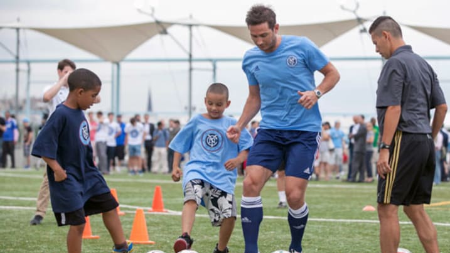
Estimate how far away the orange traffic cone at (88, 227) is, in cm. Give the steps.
Opposite edges: (86, 217), (97, 238)
Real size ≈ 28.2 cm
Size in the image = √((97 - 86)² + (238 - 217)²) = 24 px
Focal length ≈ 730 px
Depth = focal length × real size / size in the image = 730 × 28.2 / 24 = 857.8 cm
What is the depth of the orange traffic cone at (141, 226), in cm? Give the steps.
Opposite edges: (137, 208), (149, 244)
Real size ≈ 41.5 cm
Size in the image = √((149 - 137)² + (244 - 208)²) = 38 px
Depth = focal length × real size / size in the image = 730 × 41.5 / 38 = 797.2 cm
